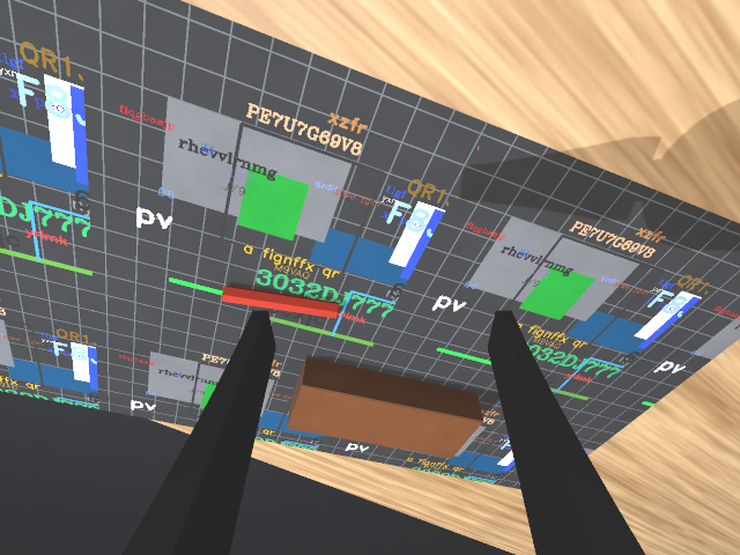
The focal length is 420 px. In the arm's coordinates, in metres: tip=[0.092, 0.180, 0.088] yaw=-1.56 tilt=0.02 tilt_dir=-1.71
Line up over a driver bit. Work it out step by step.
Driver bit: pixel (280, 302)
Where the gripper would land: (376, 183)
Offset right in the picture ≈ -0.055 m
Offset up in the picture ≈ -0.067 m
Picture right, in the arm's axes = (cos(yaw), sin(yaw)) = (cos(-1.56), sin(-1.56)) = (0.011, -1.000)
Picture up, in the arm's axes = (-sin(yaw), cos(yaw)) = (1.000, 0.011)
Move = offset right × picture right + offset up × picture up = -0.055 × (0.011, -1.000) + (-0.067) × (1.000, 0.011) = (-0.068, 0.054) m
Goal = tip + move = (0.092, 0.180) + (-0.068, 0.054) = (0.024, 0.234) m
Length of the move = √((-0.068)² + 0.054²) = 0.087 m
Lined up before moving (within 0.02 m)? 0.087 ≥ 0.02, so no
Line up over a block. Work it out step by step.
Block: pixel (382, 408)
Where the gripper would land: (376, 183)
Offset right in the picture ≈ 0.002 m
Offset up in the picture ≈ -0.144 m
Picture right, in the arm's axes = (cos(yaw), sin(yaw)) = (cos(-1.56), sin(-1.56)) = (0.011, -1.000)
Picture up, in the arm's axes = (-sin(yaw), cos(yaw)) = (1.000, 0.011)
Move = offset right × picture right + offset up × picture up = 0.002 × (0.011, -1.000) + (-0.144) × (1.000, 0.011) = (-0.144, -0.004) m
Goal = tip + move = (0.092, 0.180) + (-0.144, -0.004) = (-0.052, 0.176) m
Length of the move = √((-0.144)² + (-0.004)²) = 0.144 m
Lined up before moving (within 0.02 m)? 0.144 ≥ 0.02, so no
